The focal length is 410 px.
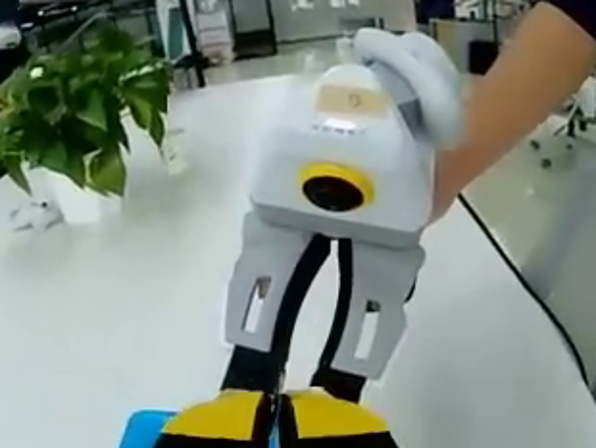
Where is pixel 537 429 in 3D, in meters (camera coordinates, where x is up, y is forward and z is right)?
(-0.163, 0.250, 0.191)

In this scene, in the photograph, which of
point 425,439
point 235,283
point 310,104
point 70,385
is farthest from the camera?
point 70,385

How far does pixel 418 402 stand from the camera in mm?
299

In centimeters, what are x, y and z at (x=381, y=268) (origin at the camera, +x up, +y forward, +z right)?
(-2.0, 18.0, 3.8)

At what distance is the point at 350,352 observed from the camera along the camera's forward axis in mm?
165

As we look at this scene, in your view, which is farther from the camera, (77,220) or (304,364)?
(77,220)

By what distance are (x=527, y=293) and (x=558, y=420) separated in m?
0.162

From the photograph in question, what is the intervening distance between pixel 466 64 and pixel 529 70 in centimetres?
492.6

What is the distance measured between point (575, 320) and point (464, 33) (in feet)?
16.345

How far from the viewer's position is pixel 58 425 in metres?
0.293

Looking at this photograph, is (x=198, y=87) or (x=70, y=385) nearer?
(x=70, y=385)

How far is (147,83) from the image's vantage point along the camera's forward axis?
0.568 metres

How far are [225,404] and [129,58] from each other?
0.617 meters

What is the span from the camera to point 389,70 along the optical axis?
152mm

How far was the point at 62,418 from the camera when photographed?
0.302 metres

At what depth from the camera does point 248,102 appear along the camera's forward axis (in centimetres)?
130.4

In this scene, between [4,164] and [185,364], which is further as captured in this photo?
[4,164]

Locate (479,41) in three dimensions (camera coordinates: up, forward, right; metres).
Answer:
(2.137, 4.136, 2.199)

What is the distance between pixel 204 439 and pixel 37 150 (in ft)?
1.870

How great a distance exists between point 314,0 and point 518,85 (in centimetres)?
598.8

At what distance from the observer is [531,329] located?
0.342m

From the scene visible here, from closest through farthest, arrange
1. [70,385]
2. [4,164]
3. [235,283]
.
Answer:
[235,283] → [70,385] → [4,164]

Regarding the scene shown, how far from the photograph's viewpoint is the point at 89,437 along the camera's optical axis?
0.286 metres
